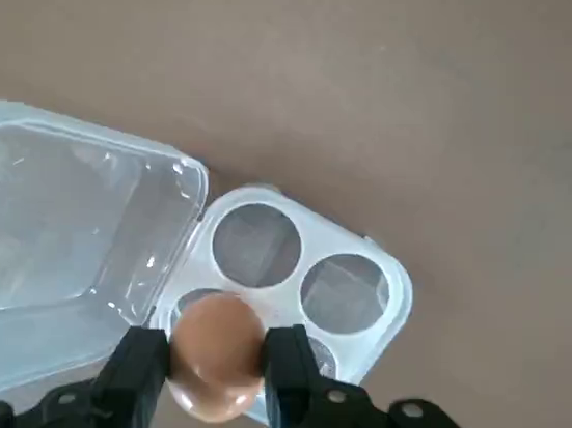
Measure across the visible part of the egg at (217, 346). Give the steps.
True size ≈ 4.4 cm
Opposite edges: (217, 292), (217, 423)
Size in the image = 423 − 292 = 131 px
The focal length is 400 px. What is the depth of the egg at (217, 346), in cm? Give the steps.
Depth = focal length × true size ÷ size in the image = 400 × 4.4 ÷ 131 = 13.4 cm
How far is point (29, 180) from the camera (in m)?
0.131
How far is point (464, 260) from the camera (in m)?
0.209
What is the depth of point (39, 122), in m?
0.108
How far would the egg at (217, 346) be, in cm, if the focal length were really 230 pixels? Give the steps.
Depth = focal length × true size ÷ size in the image = 230 × 4.4 ÷ 131 = 7.7 cm
